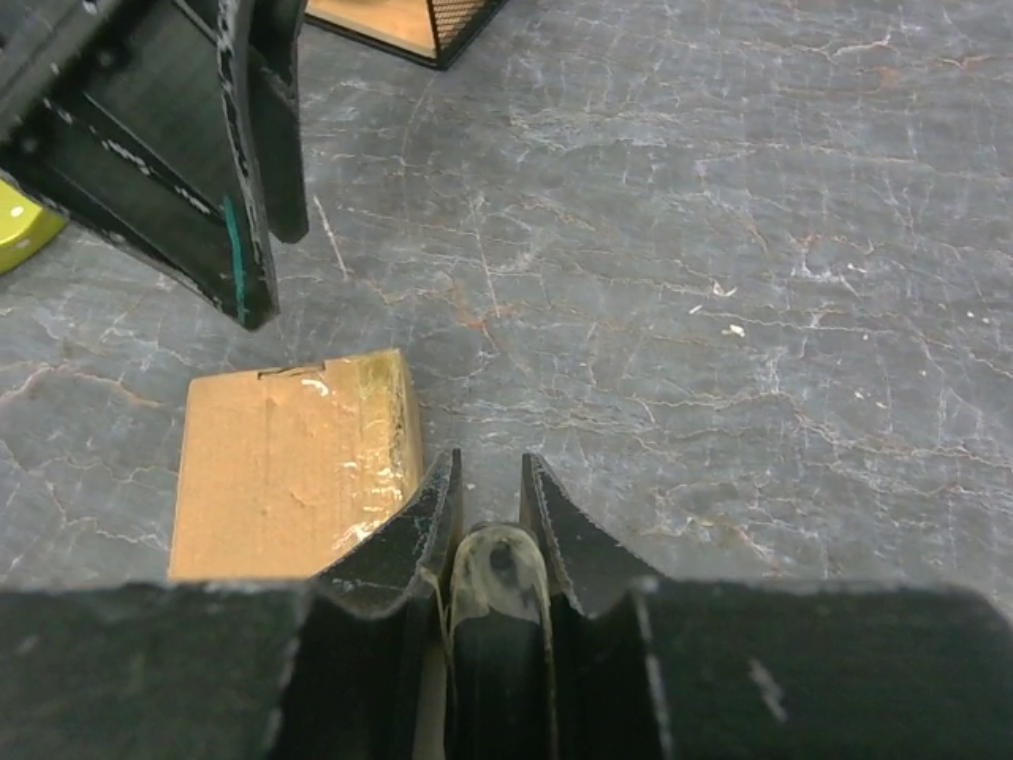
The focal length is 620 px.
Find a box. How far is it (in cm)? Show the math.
Location: (301, 459)
Edge pixels: (178, 488), (420, 453)
Size in pixels = sqrt((420 - 178)^2 + (488 - 453)^2) = 245 px
Actual size ≈ 9.9 cm
Depth = focal length * actual size / size in pixels = 620 * 9.9 / 245 = 25.1 cm
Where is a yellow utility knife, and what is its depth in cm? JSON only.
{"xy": [29, 225], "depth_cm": 34.8}
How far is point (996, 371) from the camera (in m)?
0.297
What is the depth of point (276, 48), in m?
0.230
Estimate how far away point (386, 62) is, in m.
0.417
